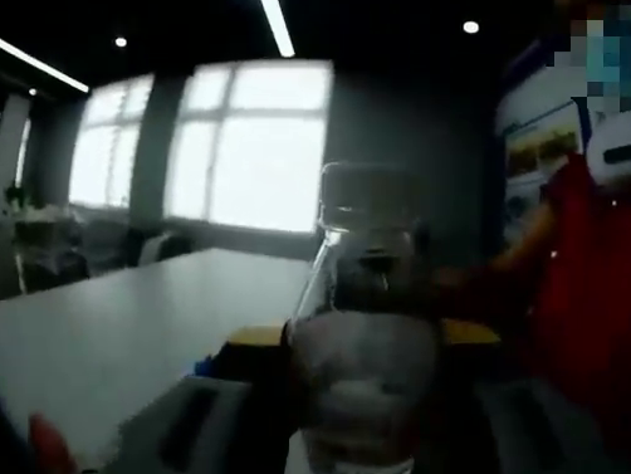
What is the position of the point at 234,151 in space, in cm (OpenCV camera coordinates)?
(-85.1, -84.1, 254.3)

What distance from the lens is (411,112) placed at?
222.0cm

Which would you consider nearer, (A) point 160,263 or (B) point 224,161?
(A) point 160,263

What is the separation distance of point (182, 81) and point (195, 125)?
66.5cm

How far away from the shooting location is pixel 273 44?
236.7cm

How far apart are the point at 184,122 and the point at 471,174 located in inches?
123.65

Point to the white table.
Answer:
(111, 328)

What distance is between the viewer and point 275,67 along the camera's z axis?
2.402m

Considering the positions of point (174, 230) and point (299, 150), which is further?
point (174, 230)

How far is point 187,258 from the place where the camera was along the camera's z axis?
1.657 metres

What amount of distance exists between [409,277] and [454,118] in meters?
2.697

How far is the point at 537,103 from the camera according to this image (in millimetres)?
1251

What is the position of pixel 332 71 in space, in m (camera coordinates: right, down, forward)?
(0.117, -1.656, 2.312)

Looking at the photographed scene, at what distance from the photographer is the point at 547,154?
1.214 m

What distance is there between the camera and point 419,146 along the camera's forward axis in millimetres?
2239

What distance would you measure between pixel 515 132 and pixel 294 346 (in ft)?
7.736

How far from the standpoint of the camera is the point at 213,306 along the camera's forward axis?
0.940 meters

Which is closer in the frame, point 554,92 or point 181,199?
point 554,92
